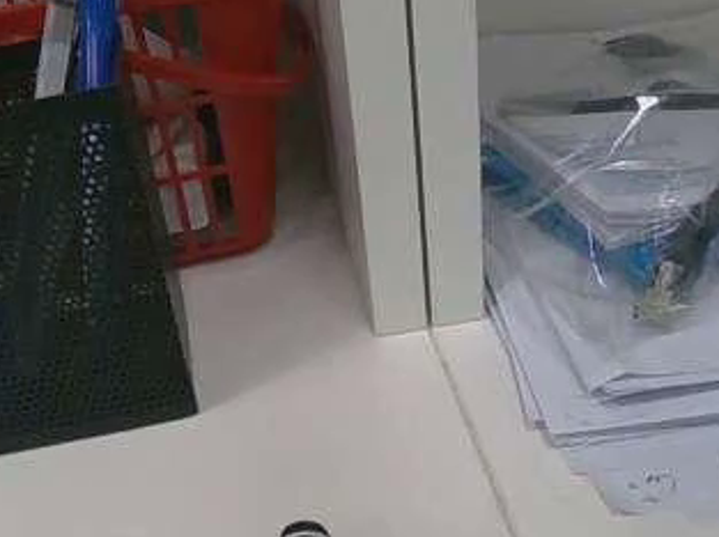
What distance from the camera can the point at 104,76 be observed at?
10.70 inches

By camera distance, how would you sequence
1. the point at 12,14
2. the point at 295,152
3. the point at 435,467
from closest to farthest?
the point at 435,467
the point at 12,14
the point at 295,152

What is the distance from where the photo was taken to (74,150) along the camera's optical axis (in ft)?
0.788

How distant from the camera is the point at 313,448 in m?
0.267

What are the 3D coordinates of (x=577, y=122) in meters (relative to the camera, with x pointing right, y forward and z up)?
(0.074, 0.327, 0.049)

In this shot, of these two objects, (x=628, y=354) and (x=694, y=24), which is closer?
(x=628, y=354)

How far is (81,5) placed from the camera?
27.6 centimetres

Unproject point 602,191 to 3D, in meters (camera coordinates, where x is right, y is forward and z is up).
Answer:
(0.077, 0.304, 0.024)

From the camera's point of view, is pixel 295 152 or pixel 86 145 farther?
pixel 295 152

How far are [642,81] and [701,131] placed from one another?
84 mm

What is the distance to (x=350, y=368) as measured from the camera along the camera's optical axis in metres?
0.302

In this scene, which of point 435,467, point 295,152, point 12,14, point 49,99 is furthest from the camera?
point 295,152

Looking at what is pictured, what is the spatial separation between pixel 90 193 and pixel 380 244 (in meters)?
0.097

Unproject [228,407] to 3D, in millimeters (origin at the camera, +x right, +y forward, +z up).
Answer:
(-43, 289, -45)

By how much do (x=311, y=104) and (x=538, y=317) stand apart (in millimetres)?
189

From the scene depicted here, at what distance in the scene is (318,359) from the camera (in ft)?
1.011

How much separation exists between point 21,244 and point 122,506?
0.081 m

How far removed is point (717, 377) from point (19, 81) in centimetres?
23.8

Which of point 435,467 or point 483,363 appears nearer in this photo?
point 435,467

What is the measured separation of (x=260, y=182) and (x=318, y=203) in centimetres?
5.4

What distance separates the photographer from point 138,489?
0.258 meters

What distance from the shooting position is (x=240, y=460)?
0.871 feet

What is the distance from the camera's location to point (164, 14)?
1.029 ft
